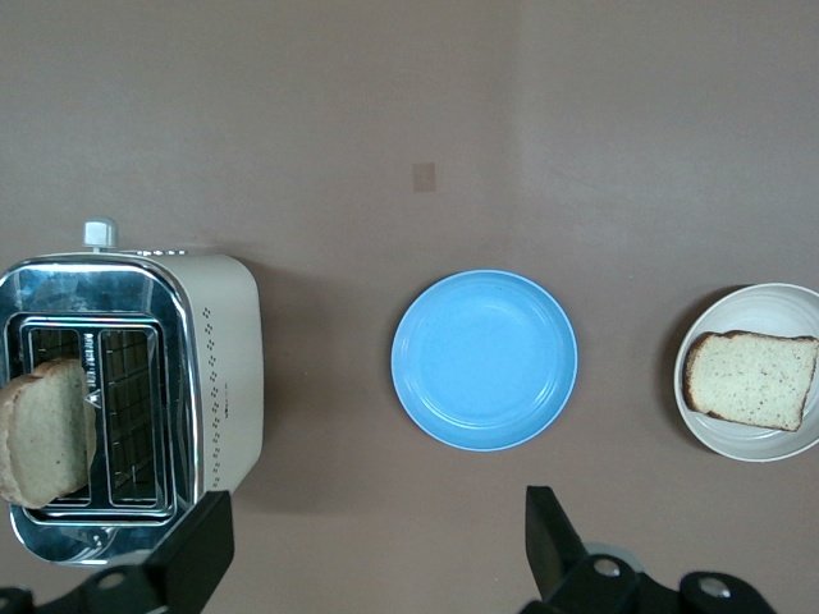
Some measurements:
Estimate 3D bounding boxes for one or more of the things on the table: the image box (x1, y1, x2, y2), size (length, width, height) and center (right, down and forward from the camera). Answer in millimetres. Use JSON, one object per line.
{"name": "blue plate", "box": [392, 270, 578, 452], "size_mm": [193, 193, 18], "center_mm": [80, 58, 540]}

